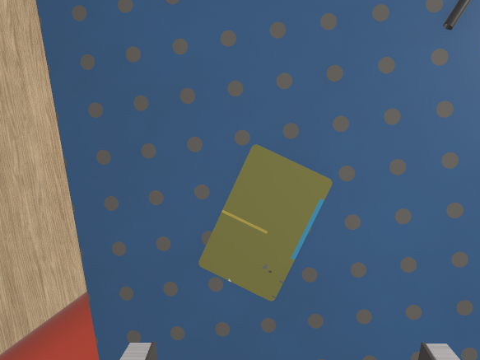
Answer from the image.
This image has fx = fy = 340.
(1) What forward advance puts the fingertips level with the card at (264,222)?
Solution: 10.1 centimeters
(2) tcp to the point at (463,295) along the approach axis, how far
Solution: 8.2 centimeters
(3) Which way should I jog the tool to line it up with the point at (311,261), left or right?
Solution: right
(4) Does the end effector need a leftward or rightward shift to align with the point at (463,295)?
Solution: right
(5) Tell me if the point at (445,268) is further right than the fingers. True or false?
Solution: true
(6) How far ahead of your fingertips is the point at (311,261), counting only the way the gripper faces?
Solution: 9.4 centimeters
